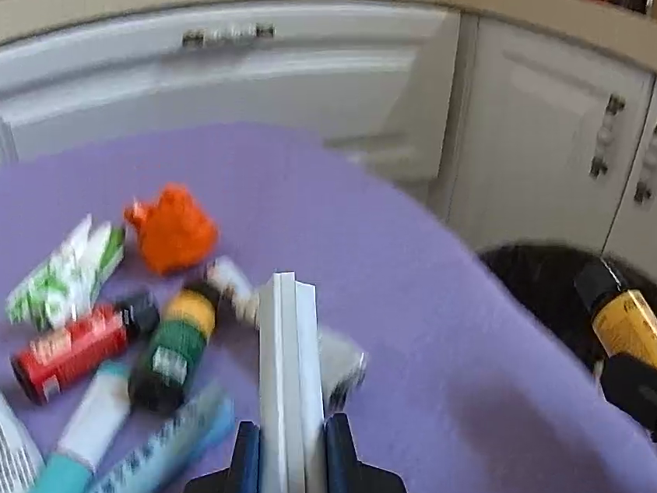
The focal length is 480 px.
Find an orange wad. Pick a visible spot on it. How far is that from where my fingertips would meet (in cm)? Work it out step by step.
Where the fingertips would meet: at (290, 442), depth ≈ 13.1 cm
Orange wad: at (173, 227), depth ≈ 23.8 cm
Ahead = object depth - fingertip depth = 23.8 - 13.1 = 10.7 cm
Right of the fingertips ≈ -6.1 cm
Down from the fingertips ≈ -8.1 cm
Total distance = √(ahead² + right² + down²) = √(10.7² + (-6.1)² + (-8.1)²) = 14.7 cm
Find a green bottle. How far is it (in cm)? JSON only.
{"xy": [177, 356], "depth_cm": 17.9}
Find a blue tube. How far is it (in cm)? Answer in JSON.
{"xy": [145, 480], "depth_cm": 14.8}
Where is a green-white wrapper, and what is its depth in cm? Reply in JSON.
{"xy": [68, 278], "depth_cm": 21.4}
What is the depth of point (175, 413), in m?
0.179
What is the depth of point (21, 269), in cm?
26.0
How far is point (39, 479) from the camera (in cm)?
14.0
